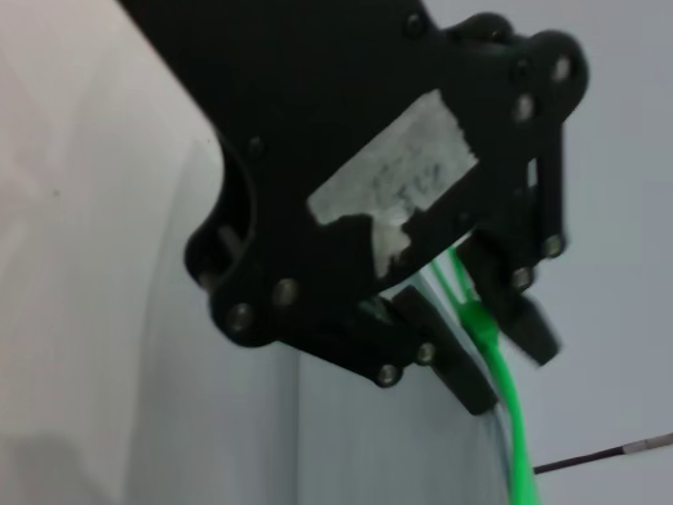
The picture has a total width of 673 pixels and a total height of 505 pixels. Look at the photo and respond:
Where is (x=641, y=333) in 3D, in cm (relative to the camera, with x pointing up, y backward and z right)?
(-4.0, -39.3, 15.0)

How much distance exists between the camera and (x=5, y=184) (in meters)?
0.31

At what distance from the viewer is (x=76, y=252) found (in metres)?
0.33

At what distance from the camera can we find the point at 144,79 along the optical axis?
397 millimetres

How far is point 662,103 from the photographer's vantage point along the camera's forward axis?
41.3 cm

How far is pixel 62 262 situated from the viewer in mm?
319

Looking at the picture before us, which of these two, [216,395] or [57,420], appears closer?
[57,420]

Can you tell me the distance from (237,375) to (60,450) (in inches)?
3.94

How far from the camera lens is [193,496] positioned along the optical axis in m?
0.33

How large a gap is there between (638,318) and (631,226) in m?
0.05

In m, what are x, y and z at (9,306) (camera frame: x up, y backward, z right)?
(-0.020, -0.294, -0.123)

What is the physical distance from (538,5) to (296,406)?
0.27 m

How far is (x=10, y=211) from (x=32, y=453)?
3.75 inches

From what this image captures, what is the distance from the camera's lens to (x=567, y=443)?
1.332ft

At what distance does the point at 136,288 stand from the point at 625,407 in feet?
0.79

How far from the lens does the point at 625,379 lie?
1.288 feet

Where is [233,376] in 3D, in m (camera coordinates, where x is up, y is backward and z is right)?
(-0.058, -0.368, -0.049)

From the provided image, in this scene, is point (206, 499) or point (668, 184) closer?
point (206, 499)

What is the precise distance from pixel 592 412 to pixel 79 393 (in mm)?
249

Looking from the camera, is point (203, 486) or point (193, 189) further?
point (193, 189)

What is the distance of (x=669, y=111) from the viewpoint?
41.0 centimetres
